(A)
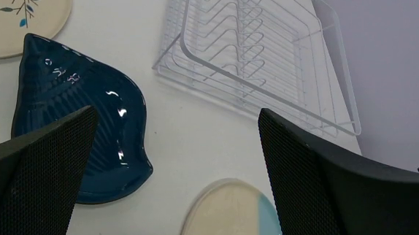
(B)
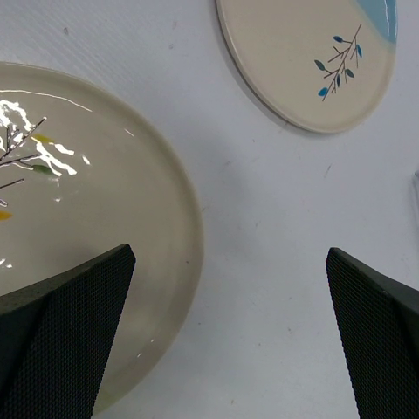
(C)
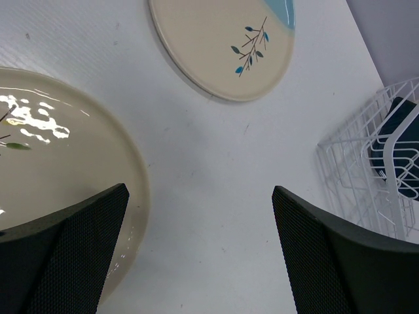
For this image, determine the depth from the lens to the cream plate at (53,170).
198 mm

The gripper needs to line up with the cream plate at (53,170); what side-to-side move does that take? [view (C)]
116 mm to the left

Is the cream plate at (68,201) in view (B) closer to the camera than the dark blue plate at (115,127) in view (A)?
Yes

